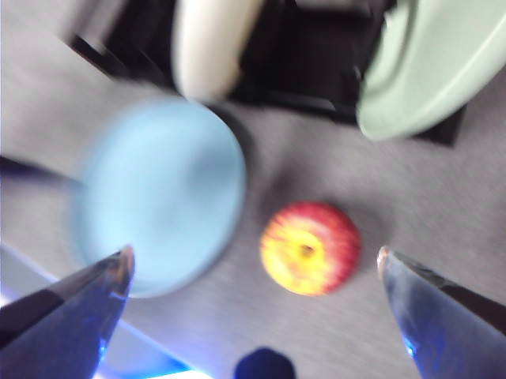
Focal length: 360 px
**How far the fingers are from the blue plate located at column 162, row 193 in inches? Digits only.**
10.1

**How far do I shift left or right to line up with the apple located at column 310, row 242 in inches? Digits only. Positive means left.**
-1.4

**How far must the jaws travel forward to reach the level of the apple located at column 310, row 242 in inches? Digits only.**
3.9

